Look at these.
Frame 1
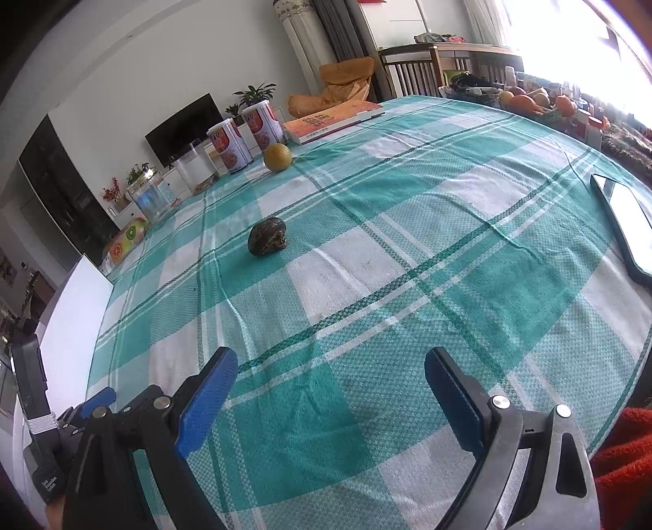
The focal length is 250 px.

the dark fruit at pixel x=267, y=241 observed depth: 22.6cm
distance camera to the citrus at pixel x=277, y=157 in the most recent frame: 36.8cm
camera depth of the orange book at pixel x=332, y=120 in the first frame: 44.8cm
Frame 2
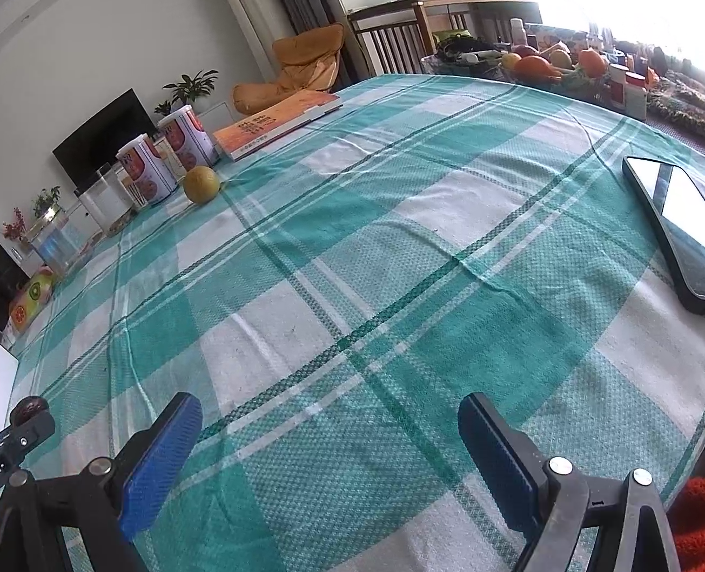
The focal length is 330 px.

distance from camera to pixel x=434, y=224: 22.3cm
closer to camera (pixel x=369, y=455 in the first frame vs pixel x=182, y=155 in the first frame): pixel x=369, y=455 in the first frame
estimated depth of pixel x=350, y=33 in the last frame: 185.7cm
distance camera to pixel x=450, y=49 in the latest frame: 67.0cm
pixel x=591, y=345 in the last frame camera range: 12.9cm
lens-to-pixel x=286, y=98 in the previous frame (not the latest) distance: 225.3cm
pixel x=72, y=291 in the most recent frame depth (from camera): 38.7cm
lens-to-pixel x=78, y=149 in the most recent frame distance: 186.8cm
